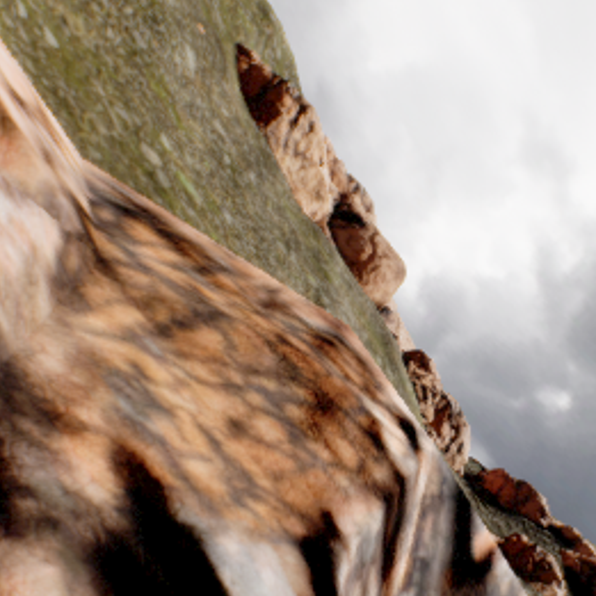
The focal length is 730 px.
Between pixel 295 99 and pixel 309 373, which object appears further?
pixel 295 99

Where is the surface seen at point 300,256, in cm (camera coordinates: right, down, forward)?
(47, -252, 4768)

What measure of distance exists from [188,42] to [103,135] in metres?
22.4

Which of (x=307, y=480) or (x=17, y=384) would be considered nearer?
(x=17, y=384)

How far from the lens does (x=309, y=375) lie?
5205 mm

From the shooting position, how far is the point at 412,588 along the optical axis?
5561mm

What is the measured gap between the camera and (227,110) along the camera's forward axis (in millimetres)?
54601

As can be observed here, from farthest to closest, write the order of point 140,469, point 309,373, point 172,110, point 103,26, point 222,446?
point 172,110
point 103,26
point 309,373
point 222,446
point 140,469

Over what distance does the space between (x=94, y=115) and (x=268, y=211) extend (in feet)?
60.4

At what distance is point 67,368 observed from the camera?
367cm

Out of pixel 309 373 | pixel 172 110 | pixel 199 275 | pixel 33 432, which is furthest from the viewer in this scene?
pixel 172 110

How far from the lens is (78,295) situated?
167 inches

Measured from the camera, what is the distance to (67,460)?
125 inches

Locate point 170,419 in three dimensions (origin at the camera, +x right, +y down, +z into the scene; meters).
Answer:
(-0.62, 0.63, 3.91)

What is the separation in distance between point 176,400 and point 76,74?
30.7 meters

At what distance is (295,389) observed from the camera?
16.3ft

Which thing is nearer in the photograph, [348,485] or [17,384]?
[17,384]

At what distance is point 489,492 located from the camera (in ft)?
229

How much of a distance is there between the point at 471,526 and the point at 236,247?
31966 millimetres

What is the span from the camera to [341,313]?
4822 cm

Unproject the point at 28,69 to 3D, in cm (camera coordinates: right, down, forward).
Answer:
(-884, -772, 2814)

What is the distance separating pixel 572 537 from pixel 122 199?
6916cm

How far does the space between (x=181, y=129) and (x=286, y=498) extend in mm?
39076
